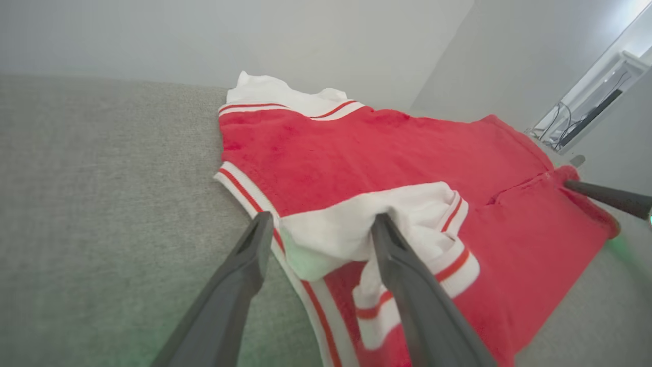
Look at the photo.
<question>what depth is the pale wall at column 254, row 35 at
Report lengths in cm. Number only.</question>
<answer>39.2</answer>
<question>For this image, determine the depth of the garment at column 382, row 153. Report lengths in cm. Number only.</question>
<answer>23.5</answer>
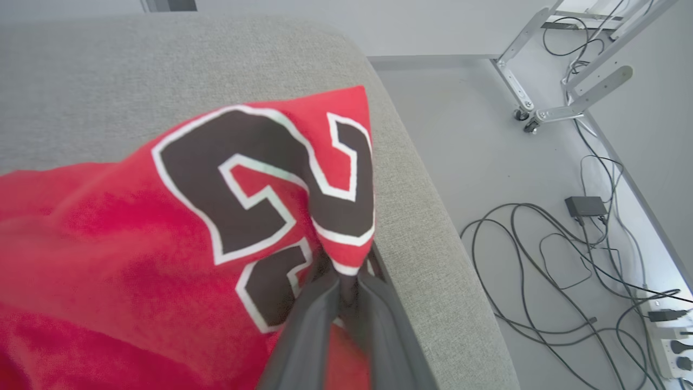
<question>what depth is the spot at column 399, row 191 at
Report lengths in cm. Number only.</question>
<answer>21.0</answer>
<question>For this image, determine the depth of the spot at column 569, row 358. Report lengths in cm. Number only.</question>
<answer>54.1</answer>
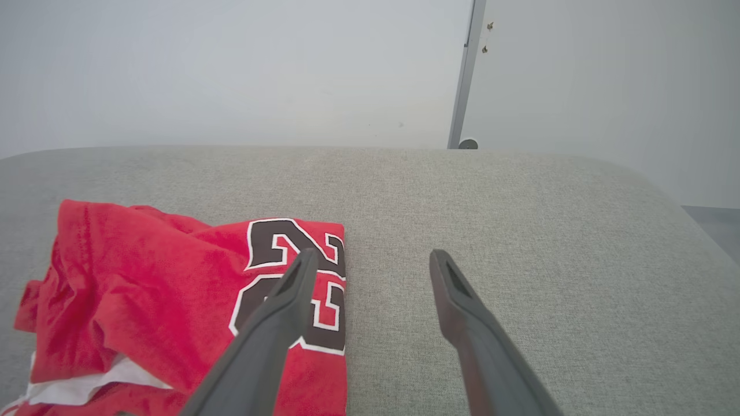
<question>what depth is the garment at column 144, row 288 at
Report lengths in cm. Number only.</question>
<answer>18.2</answer>
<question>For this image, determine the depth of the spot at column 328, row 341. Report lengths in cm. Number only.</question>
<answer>17.6</answer>
